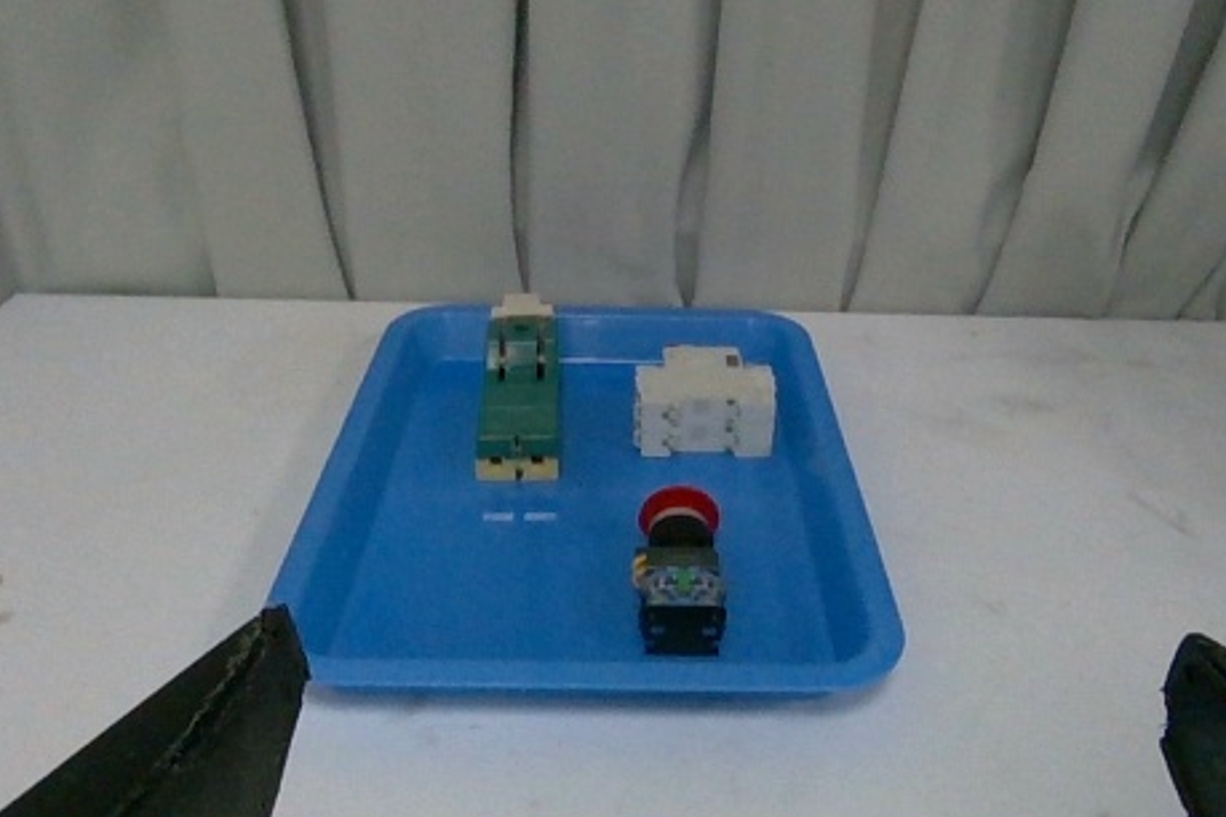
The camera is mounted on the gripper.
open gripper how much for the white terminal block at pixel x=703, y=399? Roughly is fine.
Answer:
roughly 76 millimetres
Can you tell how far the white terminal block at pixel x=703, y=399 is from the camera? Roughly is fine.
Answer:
roughly 581 millimetres
